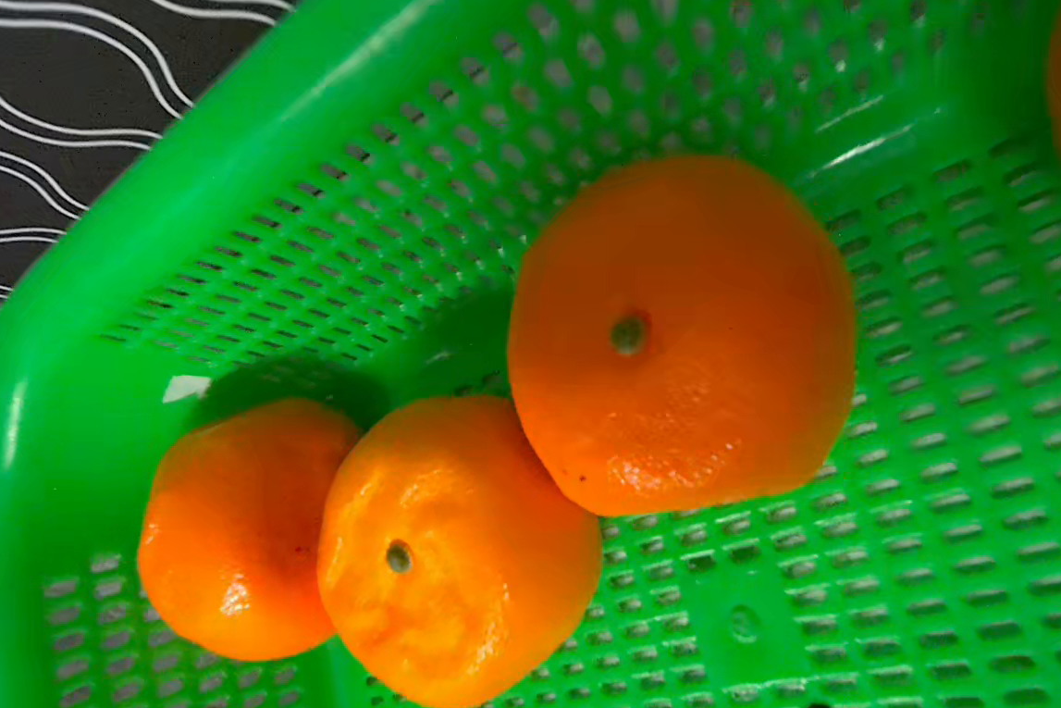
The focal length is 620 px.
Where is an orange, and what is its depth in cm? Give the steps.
Location: (680, 315)
Endpoints: (509, 354), (853, 313)
Size in the image = sqrt((853 - 509)^2 + (354 - 313)^2) = 346 px
Real size: about 6.9 cm
Distance from the camera = focal length * real size / size in the image = 620 * 6.9 / 346 = 12.4 cm
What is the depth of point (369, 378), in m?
0.21
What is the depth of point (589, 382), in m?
0.12
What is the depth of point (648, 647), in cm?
17.2
